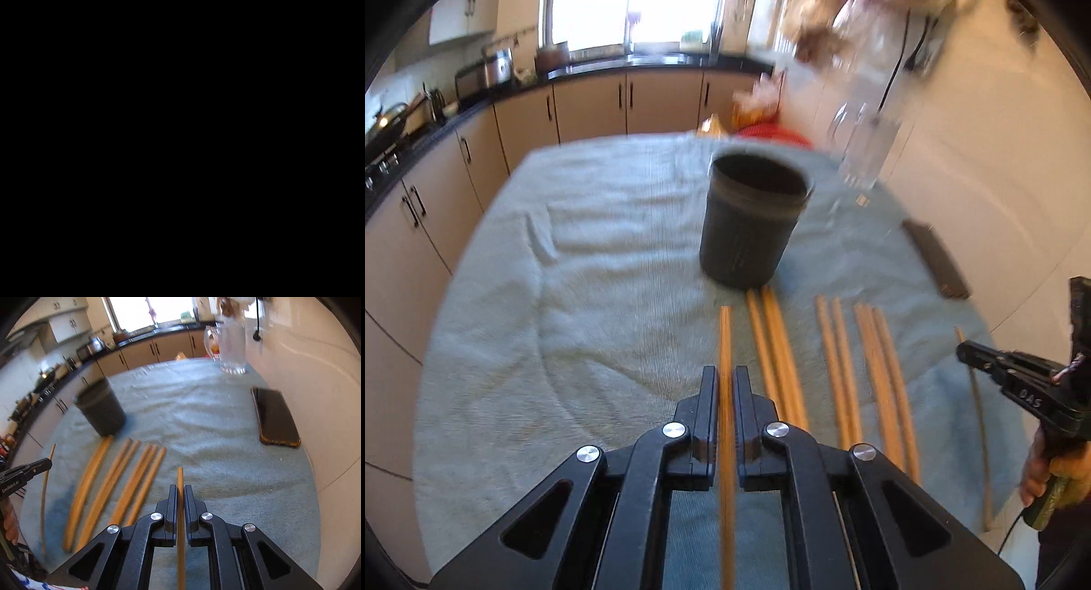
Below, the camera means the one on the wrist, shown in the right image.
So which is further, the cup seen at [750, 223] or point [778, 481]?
the cup seen at [750, 223]
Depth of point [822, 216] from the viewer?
35.0 centimetres
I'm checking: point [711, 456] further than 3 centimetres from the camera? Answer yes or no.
yes
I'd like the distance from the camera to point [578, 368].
18.3 centimetres
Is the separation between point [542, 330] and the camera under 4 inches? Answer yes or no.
no
